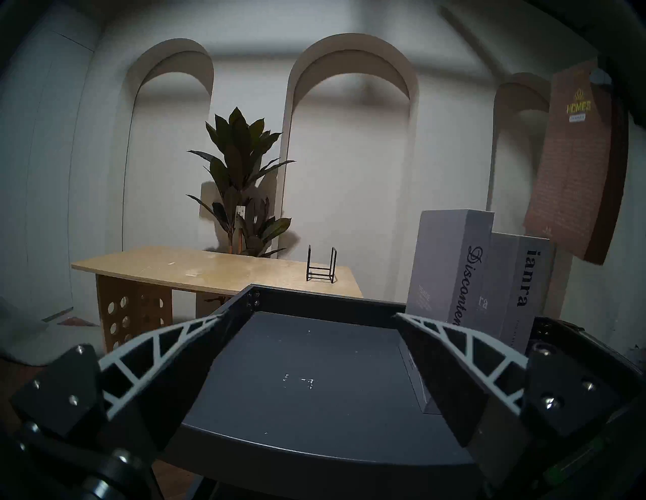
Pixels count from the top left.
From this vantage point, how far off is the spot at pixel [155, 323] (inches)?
Roughly 47 in from the viewpoint.
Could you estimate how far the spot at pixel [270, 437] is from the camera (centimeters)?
It's 22 cm away.
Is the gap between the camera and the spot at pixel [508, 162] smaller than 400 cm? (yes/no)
yes
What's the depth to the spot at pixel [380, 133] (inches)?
62 in.
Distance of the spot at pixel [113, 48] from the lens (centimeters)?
Close to 141 cm.
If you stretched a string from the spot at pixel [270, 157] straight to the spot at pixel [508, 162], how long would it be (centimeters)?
Approximately 162 cm.
